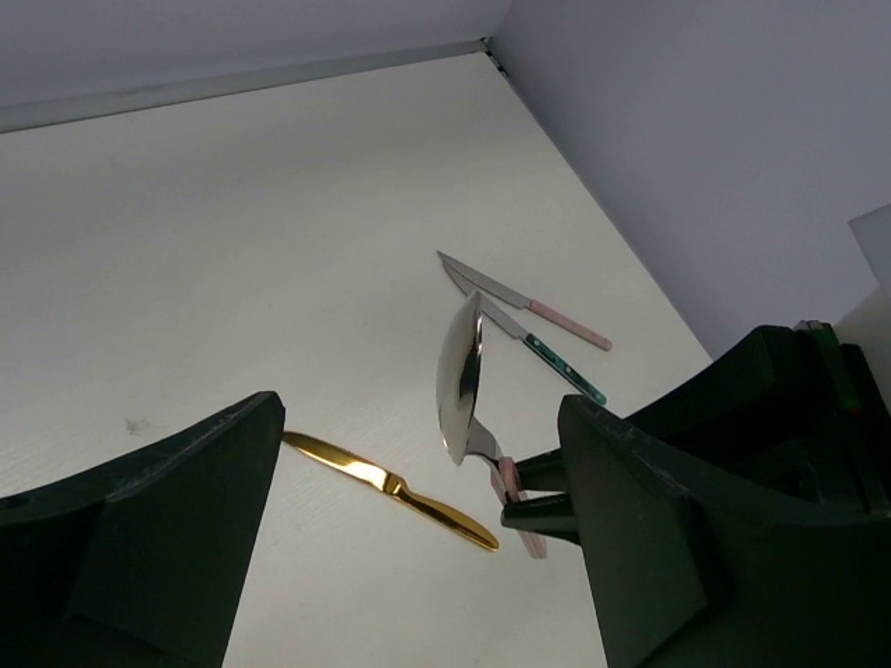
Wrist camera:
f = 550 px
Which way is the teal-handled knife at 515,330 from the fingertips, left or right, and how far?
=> Right 8.4 cm.
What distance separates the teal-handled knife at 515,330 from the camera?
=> 57.9 cm.
